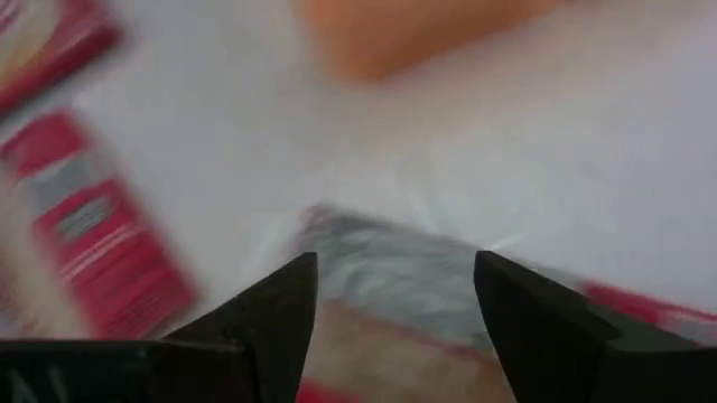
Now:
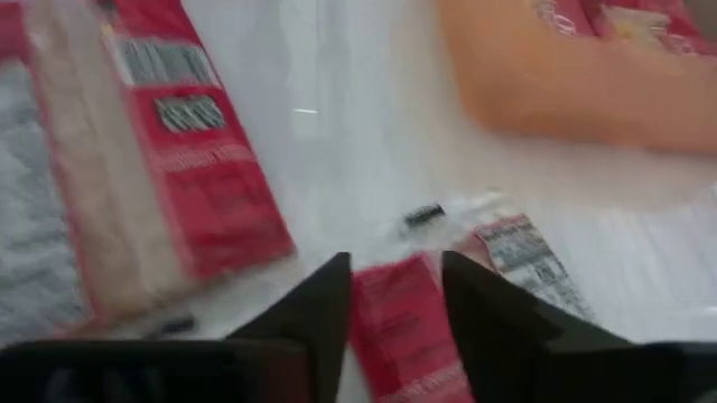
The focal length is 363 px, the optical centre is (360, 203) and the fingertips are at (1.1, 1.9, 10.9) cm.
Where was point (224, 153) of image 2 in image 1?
[112, 240]
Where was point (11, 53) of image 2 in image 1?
out of view
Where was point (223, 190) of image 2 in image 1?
[116, 272]
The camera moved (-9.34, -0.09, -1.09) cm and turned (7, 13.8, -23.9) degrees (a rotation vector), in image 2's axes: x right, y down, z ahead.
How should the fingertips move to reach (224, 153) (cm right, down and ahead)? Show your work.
Match in image 1: (112, 240)
Lens distortion: small
With the camera's turn undone = (112, 240) rotated by (-7, -13.8, 23.9) degrees = (-45, 148)
Shift in x = -45 - 224 = -269 px
Pixels from centre = -45 - 360 = -405 px
Depth = (focal length * move right - pixels from centre * move ahead) / shift = (363 * (-9.34) - (-405) * (-1.09)) / (-269) = (-3390.42 - 441.45) / (-269) = -3831.87 / (-269) = 14.2 cm
Right of the camera = (x - centre x) * depth / focal length = (224 - 360) * 14.2 / 363 = -5.3 cm
Down from the camera = (y - centre y) * depth / focal length = (153 - 203) * 14.2 / 363 = -2.0 cm
From the fingertips = (right, down, depth) - fingertips = (-5.3, -2.0, 14.2) - (1.1, 1.9, 10.9) = (-6.4, -3.9, 3.3) cm
Is that point where the fingertips would close? no
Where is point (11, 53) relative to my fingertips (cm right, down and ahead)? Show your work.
Match in image 1: out of view, so can't triangulate
Depth by eye: about 14.0 cm
Right of the camera: about -13.6 cm
Down from the camera: about -5.9 cm
From the fingertips = (right, down, depth) - fingertips = (-13.6, -5.9, 14.0) - (1.1, 1.9, 10.9) = (-14.7, -7.8, 3.1) cm
Is that point where the fingertips would close? no
